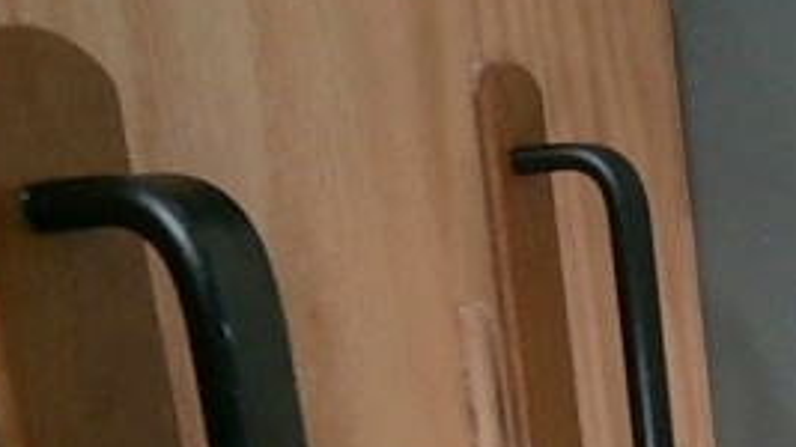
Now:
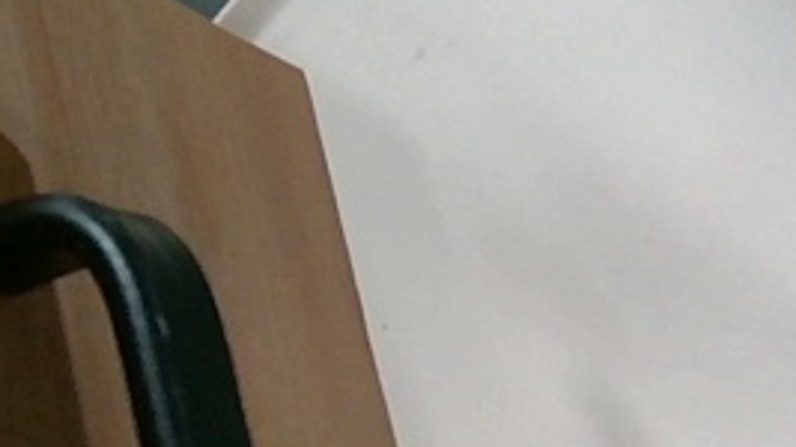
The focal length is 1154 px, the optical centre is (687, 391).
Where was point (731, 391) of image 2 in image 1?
out of view
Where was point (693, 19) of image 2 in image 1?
out of view
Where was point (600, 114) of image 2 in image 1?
out of view
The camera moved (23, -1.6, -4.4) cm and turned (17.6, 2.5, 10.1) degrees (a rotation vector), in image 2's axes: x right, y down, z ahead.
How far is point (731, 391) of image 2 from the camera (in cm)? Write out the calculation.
In image 1: out of view, so can't triangulate
Estimated depth ≈ 38.7 cm
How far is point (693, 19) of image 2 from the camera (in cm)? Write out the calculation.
In image 1: out of view, so can't triangulate
Estimated depth ≈ 39.4 cm
